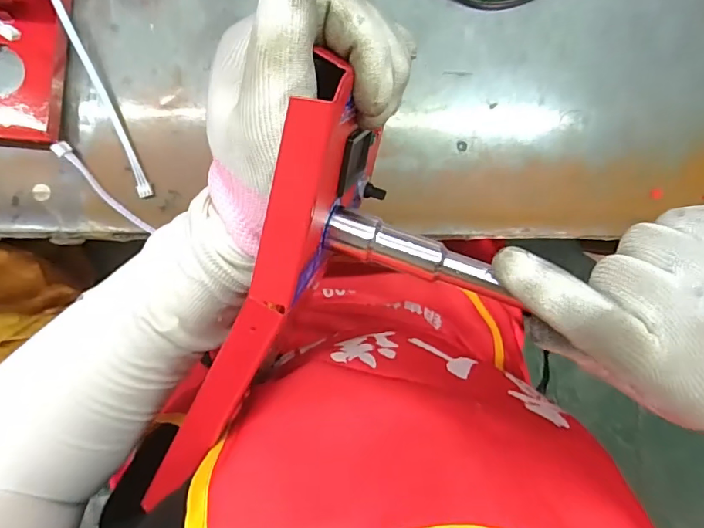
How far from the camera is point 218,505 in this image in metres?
0.192

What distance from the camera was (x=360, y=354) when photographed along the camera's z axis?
0.277 meters

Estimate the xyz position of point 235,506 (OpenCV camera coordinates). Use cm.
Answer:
(-4.2, 8.6, 19.1)

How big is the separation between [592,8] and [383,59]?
26.9 cm

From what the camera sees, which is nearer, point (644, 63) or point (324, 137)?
point (324, 137)

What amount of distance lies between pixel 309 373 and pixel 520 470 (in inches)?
3.94

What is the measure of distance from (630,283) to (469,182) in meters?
0.180

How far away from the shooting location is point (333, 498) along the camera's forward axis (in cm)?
19.1

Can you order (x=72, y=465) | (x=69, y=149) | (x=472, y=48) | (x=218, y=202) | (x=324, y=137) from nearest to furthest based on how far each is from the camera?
(x=324, y=137) → (x=218, y=202) → (x=72, y=465) → (x=69, y=149) → (x=472, y=48)

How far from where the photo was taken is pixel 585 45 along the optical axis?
0.354 m

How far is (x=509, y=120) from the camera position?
34.9 centimetres

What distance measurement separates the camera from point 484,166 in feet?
1.155

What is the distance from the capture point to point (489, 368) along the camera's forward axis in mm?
319

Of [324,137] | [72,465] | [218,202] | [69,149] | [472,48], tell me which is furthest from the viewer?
[472,48]

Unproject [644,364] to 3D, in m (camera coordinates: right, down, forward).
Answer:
(0.098, 0.033, 0.174)

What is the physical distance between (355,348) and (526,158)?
0.188 m

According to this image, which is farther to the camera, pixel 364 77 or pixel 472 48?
pixel 472 48

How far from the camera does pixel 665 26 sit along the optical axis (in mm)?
362

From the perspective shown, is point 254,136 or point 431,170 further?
point 431,170

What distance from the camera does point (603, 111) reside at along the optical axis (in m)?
0.359

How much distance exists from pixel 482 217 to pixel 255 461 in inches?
9.08

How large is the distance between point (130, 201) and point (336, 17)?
0.695 feet

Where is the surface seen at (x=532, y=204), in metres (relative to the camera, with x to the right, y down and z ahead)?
(0.130, -0.045, 0.361)
